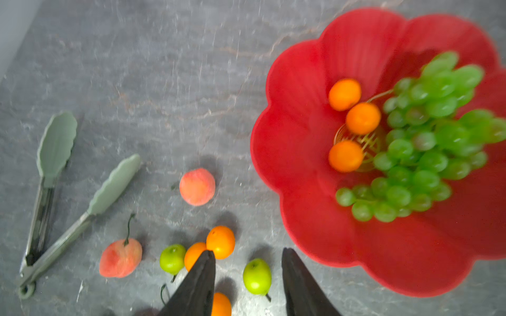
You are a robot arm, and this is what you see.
How much more must the gripper move forward for its fingers to be level with the fruit bowl at (x=298, y=142) (centimetres)? A rough figure will do. Answer in a sentence.

The remaining forward travel before the fingers are even with the fruit bowl at (x=298, y=142) is 14 centimeters.

State the lateral offset of the fruit bowl at (x=298, y=142) with respect to the gripper tips. Answer in centimetres. A rough figure will do. Answer in a sentence.

Lining my fingers up with the fruit bowl at (x=298, y=142) takes a sideways move of 7 centimeters to the right.

